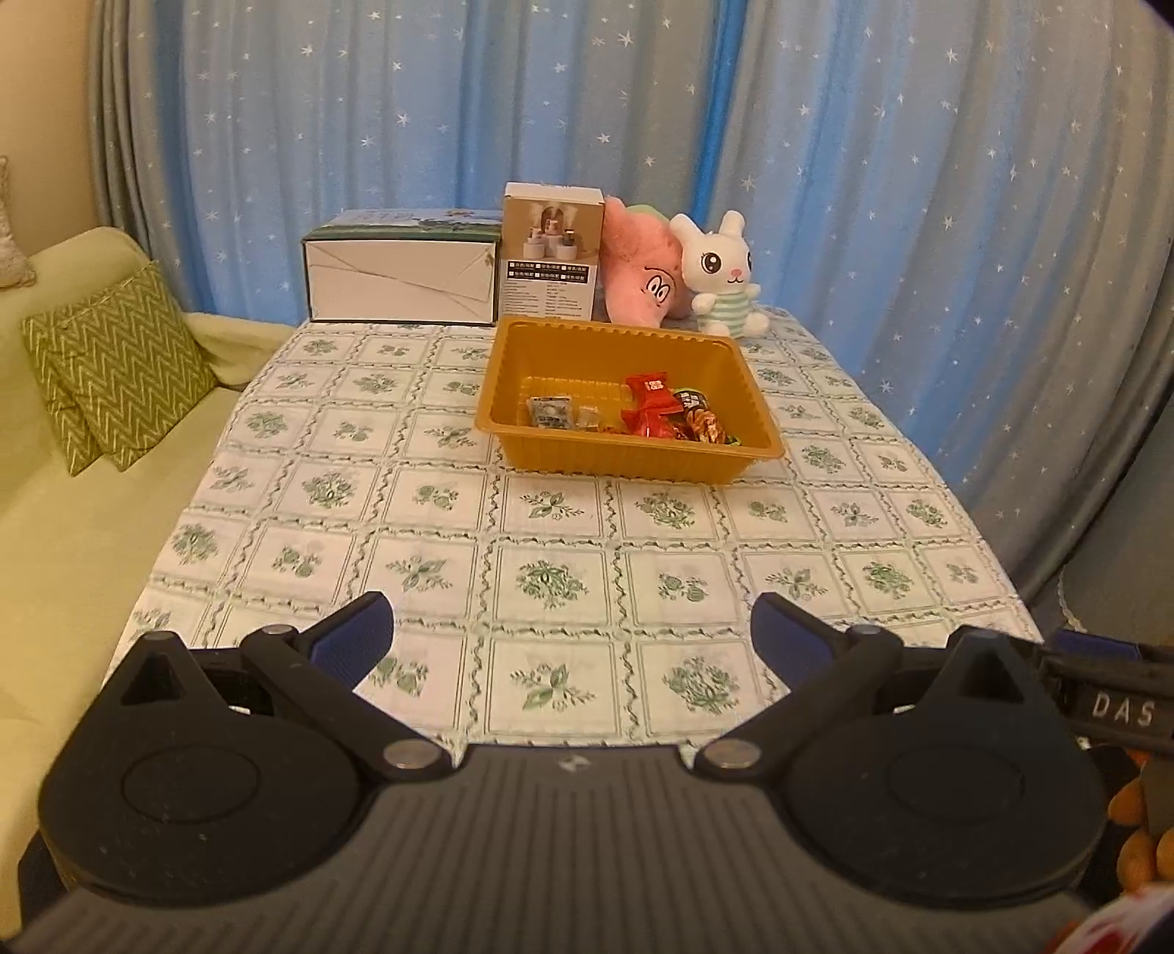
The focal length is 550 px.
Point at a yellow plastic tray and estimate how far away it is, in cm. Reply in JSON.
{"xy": [540, 356], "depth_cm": 62.0}
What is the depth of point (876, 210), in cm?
83.1
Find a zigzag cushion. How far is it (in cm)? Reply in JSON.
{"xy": [128, 359], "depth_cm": 89.9}
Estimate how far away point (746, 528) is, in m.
0.477
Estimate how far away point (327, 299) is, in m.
0.694
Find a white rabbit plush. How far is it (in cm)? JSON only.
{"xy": [715, 263], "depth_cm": 69.9}
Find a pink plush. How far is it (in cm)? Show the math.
Pixel: (642, 279)
Edges: (600, 261), (681, 261)
Size in the image = 681 − 600 = 81 px
Physical size ≈ 11.6 cm
Depth = focal length × physical size / size in the image = 550 × 11.6 / 81 = 78.8 cm
